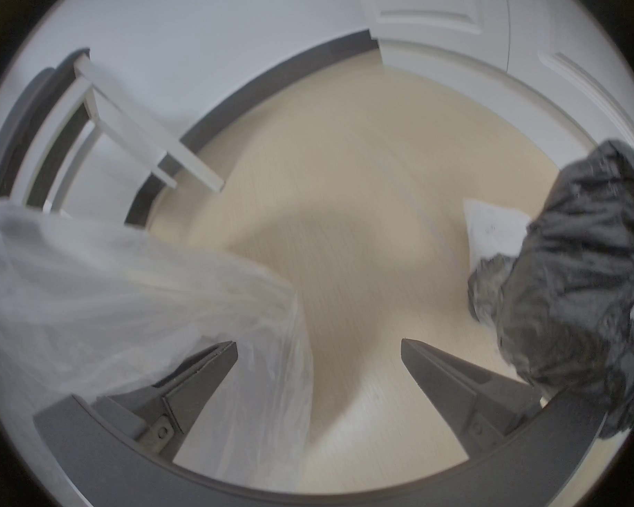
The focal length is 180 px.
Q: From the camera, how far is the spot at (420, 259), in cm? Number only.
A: 16.5
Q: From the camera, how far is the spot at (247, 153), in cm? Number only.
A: 38.7
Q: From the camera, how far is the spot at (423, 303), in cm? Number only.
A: 15.0
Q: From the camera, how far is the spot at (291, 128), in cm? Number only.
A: 35.2
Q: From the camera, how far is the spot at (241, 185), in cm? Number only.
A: 33.7
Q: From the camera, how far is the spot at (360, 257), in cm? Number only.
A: 19.1
